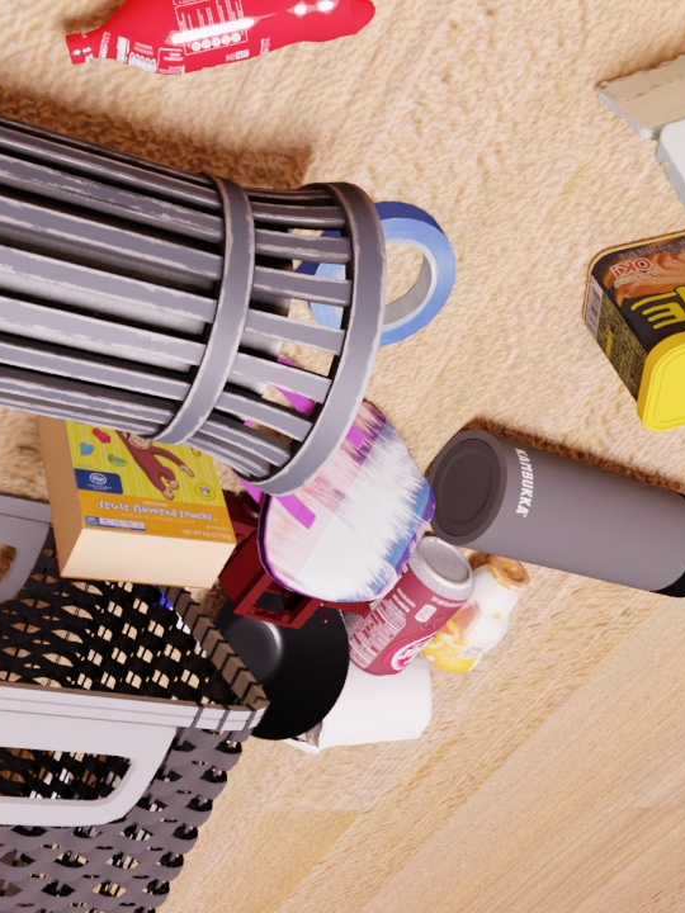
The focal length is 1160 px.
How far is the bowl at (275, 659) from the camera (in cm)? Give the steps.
Opposite edges: (229, 599), (317, 725)
True size: about 11.8 cm
Size in pixels = sqrt((317 - 229)^2 + (725 - 599)^2) = 154 px
Distance from the camera = focal length * true size / size in pixels = 1160 * 11.8 / 154 = 88.9 cm
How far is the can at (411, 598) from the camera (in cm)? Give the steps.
Opposite edges: (460, 552), (353, 664)
True size: about 12.0 cm
Size in pixels = sqrt((460 - 353)^2 + (664 - 552)^2) = 155 px
Distance from the camera = focal length * true size / size in pixels = 1160 * 12.0 / 155 = 89.8 cm
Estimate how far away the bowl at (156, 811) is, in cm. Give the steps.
Opposite edges: (86, 761), (229, 761)
True size: about 12.4 cm
Size in pixels = 229 - 86 = 143 px
Distance from the camera = focal length * true size / size in pixels = 1160 * 12.4 / 143 = 100.6 cm
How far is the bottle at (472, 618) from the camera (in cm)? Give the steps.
Opposite edges: (507, 558), (447, 672)
True size: about 10.3 cm
Size in pixels = sqrt((507 - 447)^2 + (672 - 558)^2) = 129 px
Distance from the camera = focal length * true size / size in pixels = 1160 * 10.3 / 129 = 92.6 cm
